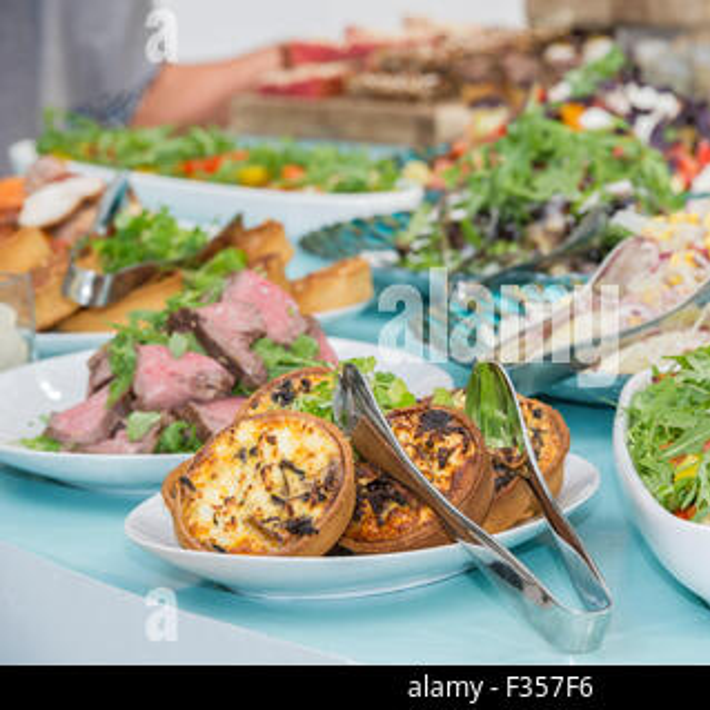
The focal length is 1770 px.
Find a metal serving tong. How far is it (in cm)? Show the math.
Position in the image: (475, 535)
Endpoints: (348, 363), (604, 633)
Span in pixels = √((604 - 348)² + (633 - 363)²) = 372 px
Real span ≈ 21.5 cm
Depth = focal length · real span / span in pixels = 1770 · 21.5 / 372 = 102.3 cm
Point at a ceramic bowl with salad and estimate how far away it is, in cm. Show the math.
Position in the image: (228, 172)
Endpoints: (14, 145), (419, 199)
Span in pixels = √((419 - 14)² + (199 - 145)²) = 409 px
Real span ≈ 44.0 cm
Depth = focal length · real span / span in pixels = 1770 · 44.0 / 409 = 190.4 cm
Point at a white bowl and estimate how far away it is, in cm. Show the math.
Position in the image: (241, 199)
Endpoints: (14, 168), (415, 208)
Span in pixels = √((415 - 14)² + (208 - 168)²) = 403 px
Real span ≈ 40.5 cm
Depth = focal length · real span / span in pixels = 1770 · 40.5 / 403 = 177.9 cm
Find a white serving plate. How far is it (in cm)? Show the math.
Position in the image: (334, 570)
Endpoints: (143, 548), (597, 486)
Span in pixels = √((597 - 143)² + (548 - 486)²) = 458 px
Real span ≈ 27.0 cm
Depth = focal length · real span / span in pixels = 1770 · 27.0 / 458 = 104.3 cm
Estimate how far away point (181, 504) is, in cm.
105.4
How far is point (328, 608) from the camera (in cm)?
106.4
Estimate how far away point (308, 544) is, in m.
1.028
